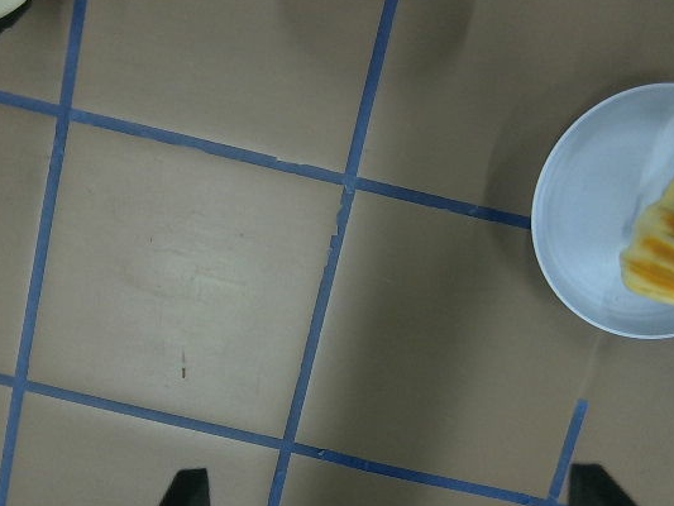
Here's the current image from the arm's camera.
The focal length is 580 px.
Lateral shift needed to align the end effector with the bread? No need to be exact. Use a full sentence.
Seen from the wrist camera, the bread is offset from the fingertips by 22 cm to the right.
After a 10 cm push forward along its pointing axis, is the end effector still shy of the bread?
Yes.
